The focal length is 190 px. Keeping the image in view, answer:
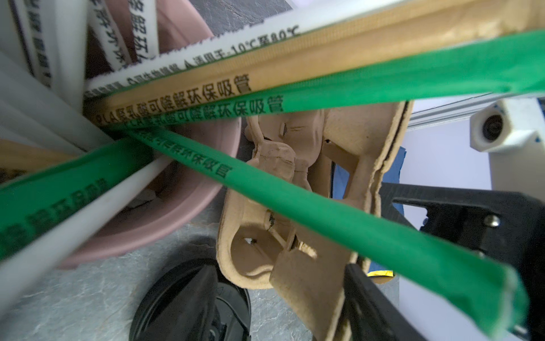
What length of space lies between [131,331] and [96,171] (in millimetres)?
130

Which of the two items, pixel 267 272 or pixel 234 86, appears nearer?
pixel 234 86

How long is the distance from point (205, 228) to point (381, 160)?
15.9 centimetres

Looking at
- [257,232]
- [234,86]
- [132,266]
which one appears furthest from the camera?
[257,232]

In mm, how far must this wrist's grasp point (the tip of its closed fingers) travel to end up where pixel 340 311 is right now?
37

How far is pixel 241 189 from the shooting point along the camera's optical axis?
0.220 feet

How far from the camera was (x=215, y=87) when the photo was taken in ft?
0.241

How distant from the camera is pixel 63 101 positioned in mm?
83

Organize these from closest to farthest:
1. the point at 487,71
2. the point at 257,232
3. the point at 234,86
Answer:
the point at 487,71 < the point at 234,86 < the point at 257,232

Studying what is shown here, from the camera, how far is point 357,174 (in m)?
0.128

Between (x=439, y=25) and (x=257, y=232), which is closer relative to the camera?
(x=439, y=25)

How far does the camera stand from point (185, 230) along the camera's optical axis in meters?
0.173

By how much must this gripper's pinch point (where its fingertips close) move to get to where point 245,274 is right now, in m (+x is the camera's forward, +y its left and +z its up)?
(0.061, 0.024, -0.029)

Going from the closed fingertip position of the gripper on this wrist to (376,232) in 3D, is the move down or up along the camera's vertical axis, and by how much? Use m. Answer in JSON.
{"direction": "up", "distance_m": 0.036}

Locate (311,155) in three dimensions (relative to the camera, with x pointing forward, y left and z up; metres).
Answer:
(0.213, -0.040, 0.014)

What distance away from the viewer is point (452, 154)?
49.7cm

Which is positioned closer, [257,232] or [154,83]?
[154,83]

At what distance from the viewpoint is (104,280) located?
13.6cm

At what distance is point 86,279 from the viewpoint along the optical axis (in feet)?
0.429

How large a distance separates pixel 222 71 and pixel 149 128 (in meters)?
0.061

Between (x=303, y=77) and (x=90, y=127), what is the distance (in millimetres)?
109

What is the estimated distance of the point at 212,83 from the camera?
73 millimetres

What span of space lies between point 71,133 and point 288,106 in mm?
100

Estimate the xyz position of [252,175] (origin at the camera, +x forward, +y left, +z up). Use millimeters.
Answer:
(68, 8, -2)

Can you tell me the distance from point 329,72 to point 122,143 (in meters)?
0.108

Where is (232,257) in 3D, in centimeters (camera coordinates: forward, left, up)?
(15.4, 3.5, -6.7)

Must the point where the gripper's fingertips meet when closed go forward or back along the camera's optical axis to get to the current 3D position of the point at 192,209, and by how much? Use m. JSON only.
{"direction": "back", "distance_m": 0.022}
